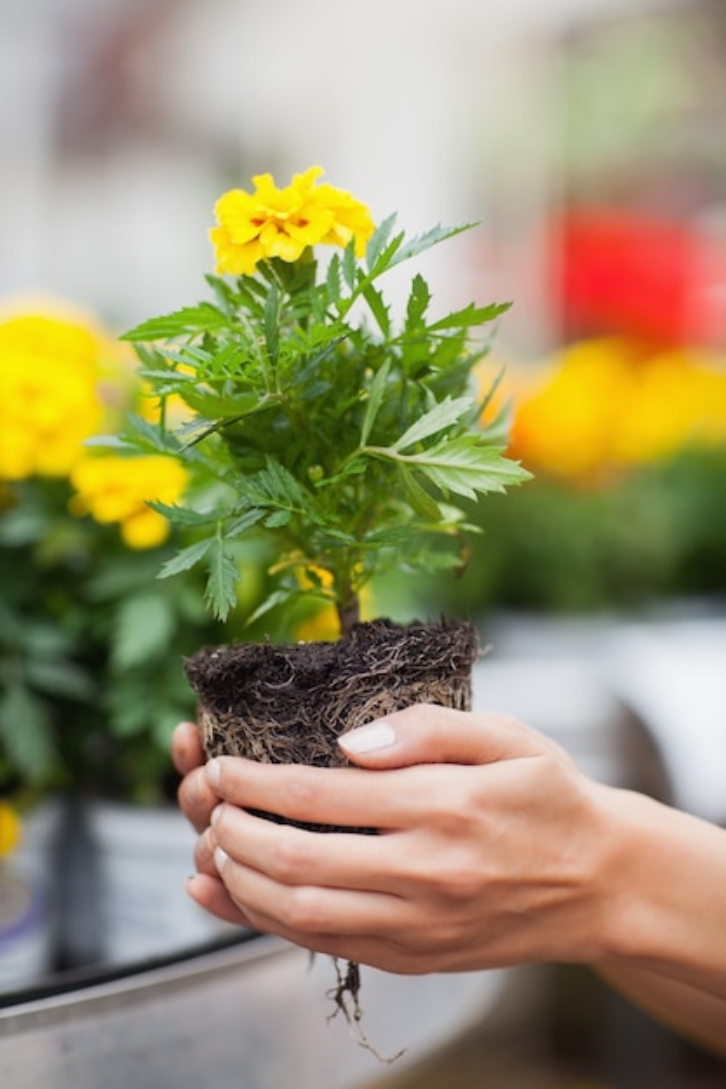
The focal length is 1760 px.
The marigold plant at (321,400) measures 0.165 m across.
The marigold plant at (321,400) has a depth from the camera of 0.652 m.
